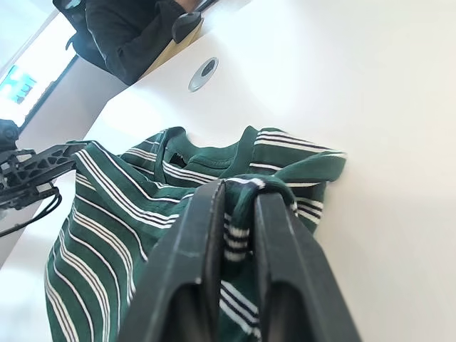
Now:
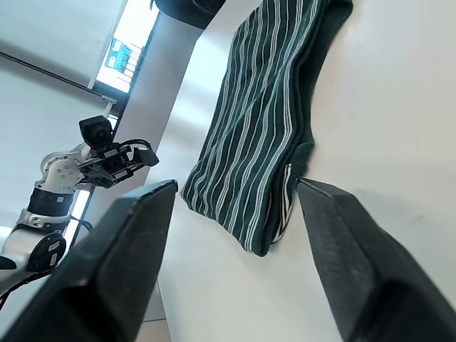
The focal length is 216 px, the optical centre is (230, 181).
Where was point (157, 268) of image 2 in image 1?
on the gripper
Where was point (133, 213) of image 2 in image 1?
on the gripper
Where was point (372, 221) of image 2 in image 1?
on the gripper
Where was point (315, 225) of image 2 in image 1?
on the gripper
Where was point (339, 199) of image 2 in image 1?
on the gripper
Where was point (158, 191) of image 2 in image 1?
on the gripper
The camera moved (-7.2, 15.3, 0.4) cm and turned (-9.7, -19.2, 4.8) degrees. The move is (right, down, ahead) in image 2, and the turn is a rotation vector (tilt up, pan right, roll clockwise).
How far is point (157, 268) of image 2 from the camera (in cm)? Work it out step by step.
Match in image 1: it moves with the camera, so can't triangulate
Depth by eye: about 8.0 cm
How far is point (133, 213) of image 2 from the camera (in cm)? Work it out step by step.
Match in image 1: it moves with the camera, so can't triangulate
Depth by eye: about 6.5 cm
